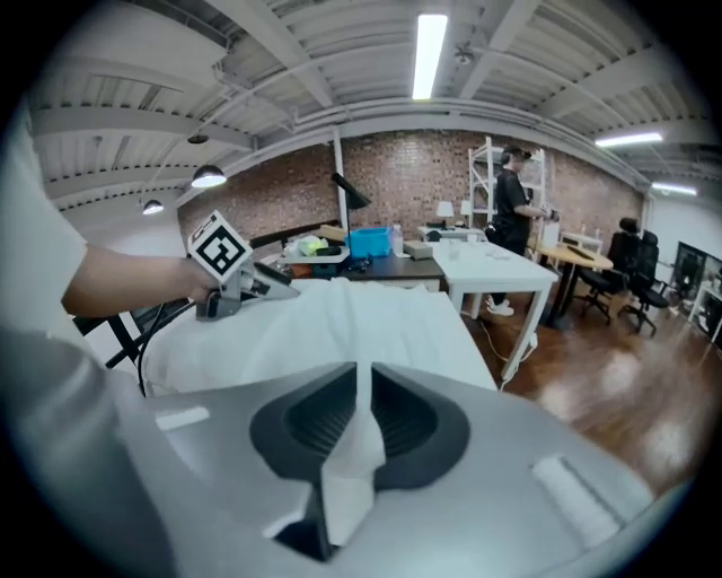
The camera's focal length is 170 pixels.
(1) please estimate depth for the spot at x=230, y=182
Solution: 2.96 meters
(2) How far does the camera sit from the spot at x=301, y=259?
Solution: 0.85 meters
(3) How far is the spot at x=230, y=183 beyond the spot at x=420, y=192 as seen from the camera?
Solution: 0.48 meters
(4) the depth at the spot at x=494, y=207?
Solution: 1.94 meters
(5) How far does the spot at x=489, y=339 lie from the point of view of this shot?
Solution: 1.26 meters
